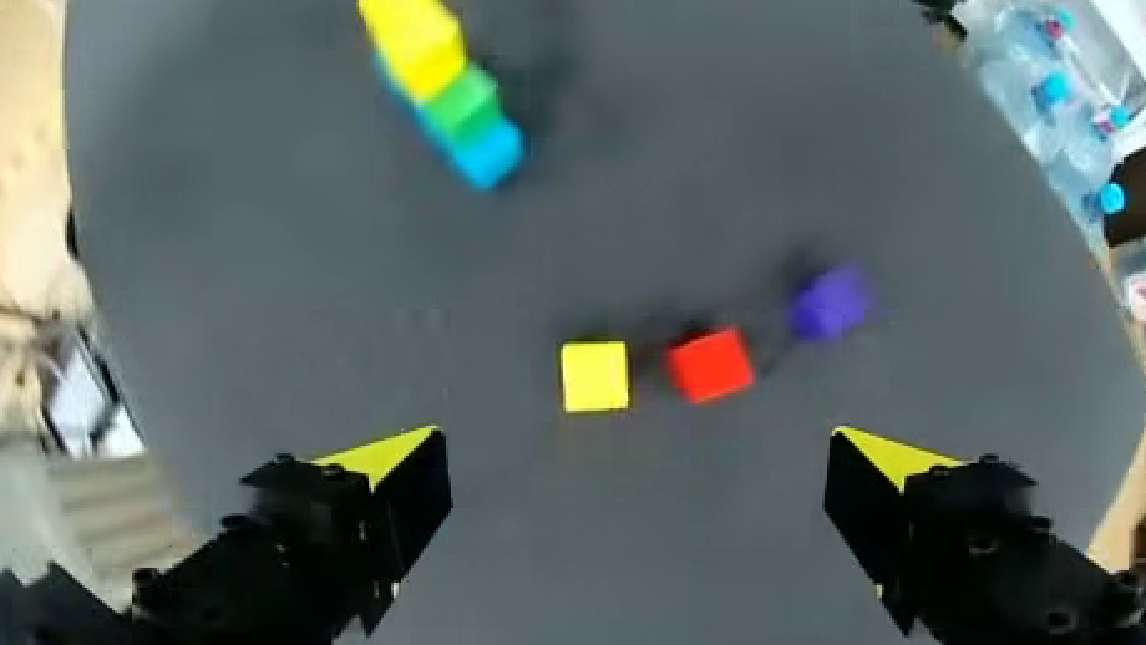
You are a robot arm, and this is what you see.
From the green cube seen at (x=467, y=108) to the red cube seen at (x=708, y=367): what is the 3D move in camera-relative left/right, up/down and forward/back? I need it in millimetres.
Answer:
right: 117mm, down: 127mm, forward: 18mm
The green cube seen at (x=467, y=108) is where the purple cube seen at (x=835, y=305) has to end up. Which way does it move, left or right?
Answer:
left
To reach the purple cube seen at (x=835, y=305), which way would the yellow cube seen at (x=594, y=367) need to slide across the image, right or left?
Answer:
right
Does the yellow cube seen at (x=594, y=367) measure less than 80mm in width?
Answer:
yes
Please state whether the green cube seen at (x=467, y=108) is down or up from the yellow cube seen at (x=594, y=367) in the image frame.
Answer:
up
